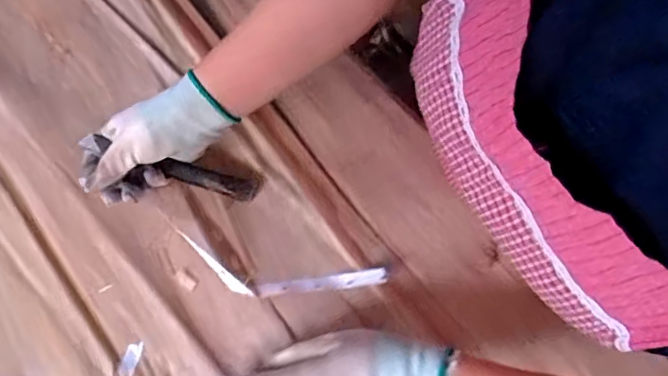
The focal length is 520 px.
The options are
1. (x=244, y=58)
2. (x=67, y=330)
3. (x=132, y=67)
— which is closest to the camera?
(x=244, y=58)

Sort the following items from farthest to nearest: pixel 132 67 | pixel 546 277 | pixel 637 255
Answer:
pixel 132 67 → pixel 546 277 → pixel 637 255

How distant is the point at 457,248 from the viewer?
0.563 m

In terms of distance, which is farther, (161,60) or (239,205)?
(161,60)

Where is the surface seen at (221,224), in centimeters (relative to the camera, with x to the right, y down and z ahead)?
(-11.1, 3.6, 51.4)

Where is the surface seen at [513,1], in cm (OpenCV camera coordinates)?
(9.3, -9.7, 27.0)

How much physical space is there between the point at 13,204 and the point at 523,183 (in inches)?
18.55

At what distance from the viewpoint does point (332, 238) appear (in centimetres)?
53.0

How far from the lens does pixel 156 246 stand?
0.498 metres

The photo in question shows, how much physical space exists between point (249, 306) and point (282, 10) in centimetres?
26.3

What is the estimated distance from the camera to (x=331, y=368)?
41.7 cm

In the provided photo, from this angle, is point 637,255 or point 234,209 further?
point 234,209

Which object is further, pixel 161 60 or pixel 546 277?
pixel 161 60

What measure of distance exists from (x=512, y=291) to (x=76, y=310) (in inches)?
16.70

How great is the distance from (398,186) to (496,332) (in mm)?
182

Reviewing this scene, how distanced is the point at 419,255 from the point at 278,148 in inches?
7.45

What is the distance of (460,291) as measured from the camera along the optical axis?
0.543m

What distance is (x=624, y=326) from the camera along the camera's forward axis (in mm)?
293

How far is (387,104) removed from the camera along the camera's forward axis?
0.594 m

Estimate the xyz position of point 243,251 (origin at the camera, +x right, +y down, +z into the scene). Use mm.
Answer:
(-89, 62, 509)

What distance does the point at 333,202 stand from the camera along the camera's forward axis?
0.550 meters

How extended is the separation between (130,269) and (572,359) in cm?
43.1

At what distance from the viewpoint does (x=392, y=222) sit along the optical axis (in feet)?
1.850
